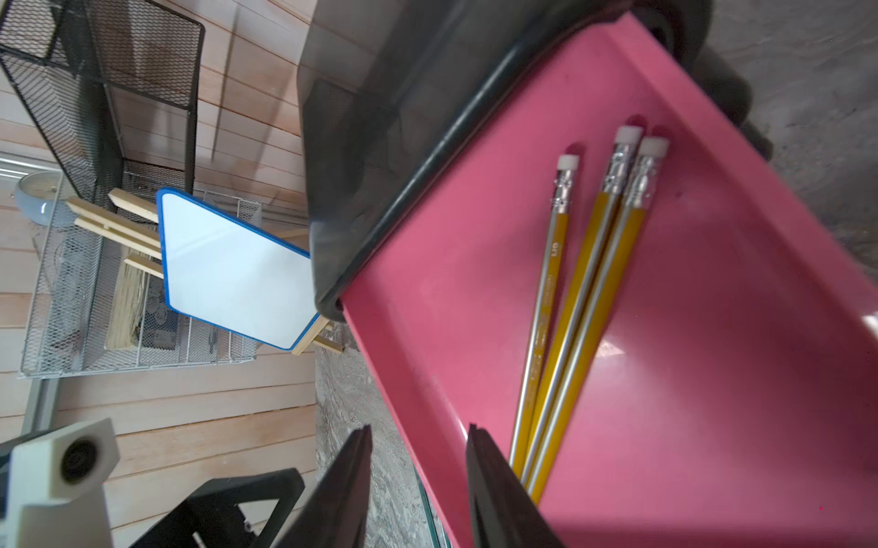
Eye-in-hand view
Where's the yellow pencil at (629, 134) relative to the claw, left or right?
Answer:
right
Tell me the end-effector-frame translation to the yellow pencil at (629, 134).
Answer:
right: 65 mm, then up: 80 mm, then forward: 44 mm
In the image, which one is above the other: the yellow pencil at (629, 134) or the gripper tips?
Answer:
the yellow pencil at (629, 134)
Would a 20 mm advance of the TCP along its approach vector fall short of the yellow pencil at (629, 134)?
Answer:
yes
